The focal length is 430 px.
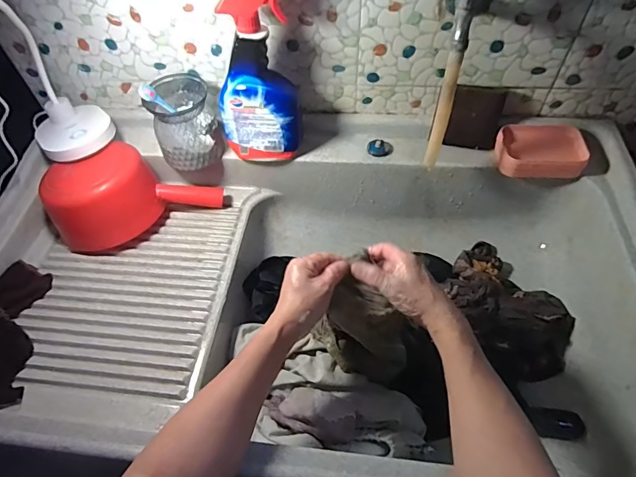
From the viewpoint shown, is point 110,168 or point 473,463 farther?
point 110,168

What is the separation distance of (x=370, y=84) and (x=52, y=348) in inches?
24.52

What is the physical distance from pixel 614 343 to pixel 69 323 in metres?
0.77

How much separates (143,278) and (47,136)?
0.32m

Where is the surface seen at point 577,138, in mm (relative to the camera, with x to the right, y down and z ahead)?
(406, -157, 693)

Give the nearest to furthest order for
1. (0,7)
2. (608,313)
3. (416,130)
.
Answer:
1. (0,7)
2. (608,313)
3. (416,130)

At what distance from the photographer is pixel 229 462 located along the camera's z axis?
16.95 inches

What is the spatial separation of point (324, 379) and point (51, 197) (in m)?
0.50

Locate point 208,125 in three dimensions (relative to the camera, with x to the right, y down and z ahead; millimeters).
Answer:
(-179, -185, 691)

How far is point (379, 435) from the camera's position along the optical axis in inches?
21.55

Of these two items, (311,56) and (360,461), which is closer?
(360,461)

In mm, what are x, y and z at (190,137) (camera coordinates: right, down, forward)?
(-206, -162, 679)

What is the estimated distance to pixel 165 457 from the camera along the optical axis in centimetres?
40.1

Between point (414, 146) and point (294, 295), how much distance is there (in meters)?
0.39

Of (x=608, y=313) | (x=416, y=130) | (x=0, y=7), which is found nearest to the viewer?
(x=0, y=7)

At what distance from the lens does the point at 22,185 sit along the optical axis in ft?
2.31

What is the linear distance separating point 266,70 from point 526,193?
0.47m

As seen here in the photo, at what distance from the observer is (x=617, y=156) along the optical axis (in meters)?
0.68

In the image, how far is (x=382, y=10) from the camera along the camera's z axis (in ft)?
1.99

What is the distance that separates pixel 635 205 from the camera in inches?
24.95

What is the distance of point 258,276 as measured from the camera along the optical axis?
2.458 feet

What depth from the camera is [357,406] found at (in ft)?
1.90
